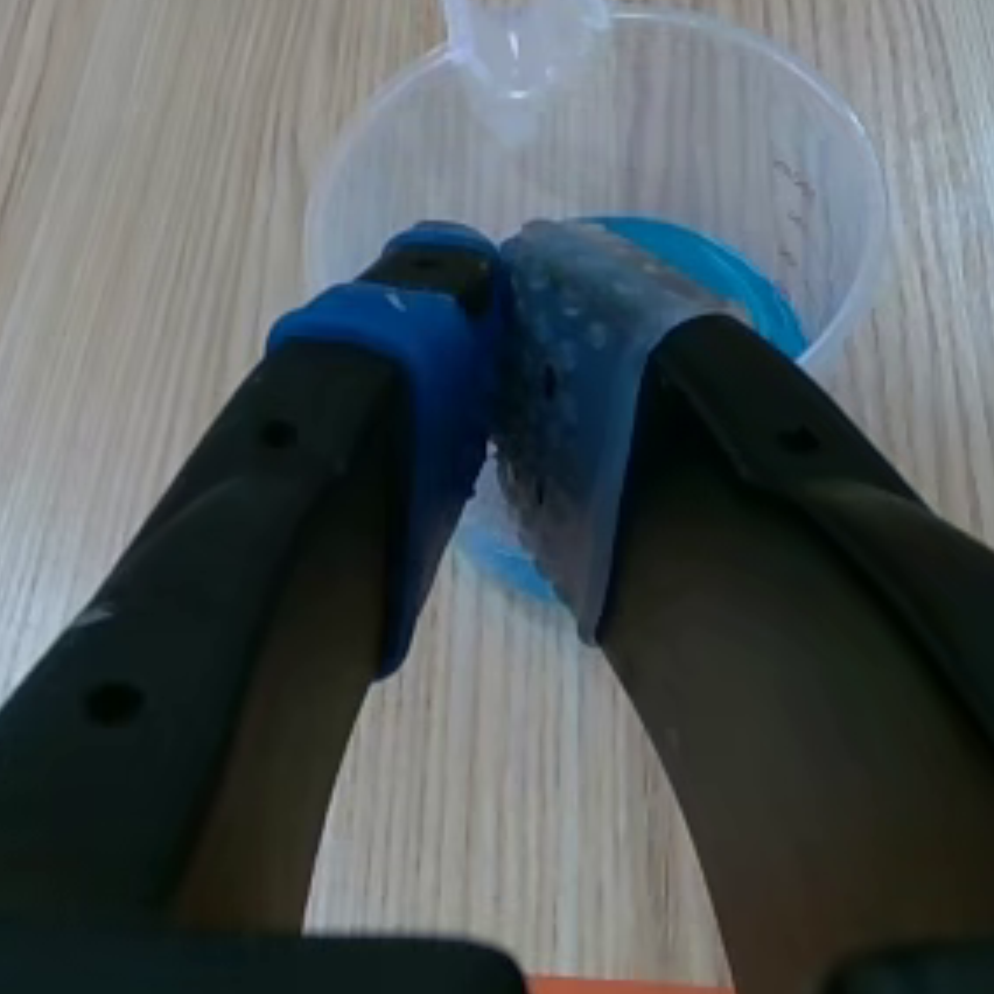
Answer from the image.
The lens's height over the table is 258 mm.
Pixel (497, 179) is 59 mm above the table.
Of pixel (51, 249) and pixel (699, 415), pixel (51, 249) is lower.
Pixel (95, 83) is 0 mm above the table.
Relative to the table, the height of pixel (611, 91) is 71 mm.
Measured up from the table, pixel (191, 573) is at 190 mm.
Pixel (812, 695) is 174 mm above the table.
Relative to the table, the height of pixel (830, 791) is 172 mm.
